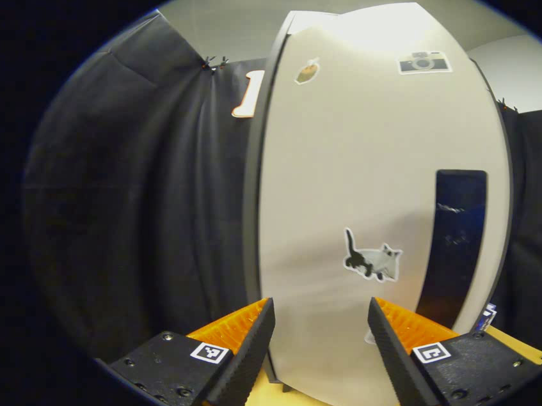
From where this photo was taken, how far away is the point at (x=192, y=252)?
709 millimetres
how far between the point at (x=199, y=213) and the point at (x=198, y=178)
153 millimetres
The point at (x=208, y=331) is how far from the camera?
89 millimetres
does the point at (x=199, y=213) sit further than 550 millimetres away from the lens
yes
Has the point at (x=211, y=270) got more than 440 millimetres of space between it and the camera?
yes
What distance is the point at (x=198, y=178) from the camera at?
768 millimetres
